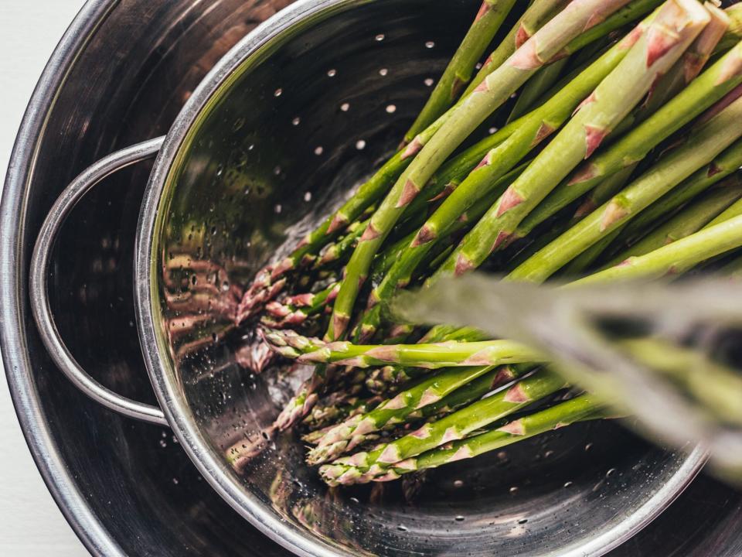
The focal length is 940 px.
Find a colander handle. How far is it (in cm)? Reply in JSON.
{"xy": [42, 281], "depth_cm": 35.8}
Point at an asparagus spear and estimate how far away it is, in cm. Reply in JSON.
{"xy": [503, 161], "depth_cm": 33.6}
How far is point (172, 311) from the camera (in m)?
0.374
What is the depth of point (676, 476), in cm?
35.1
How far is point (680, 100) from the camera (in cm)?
31.0
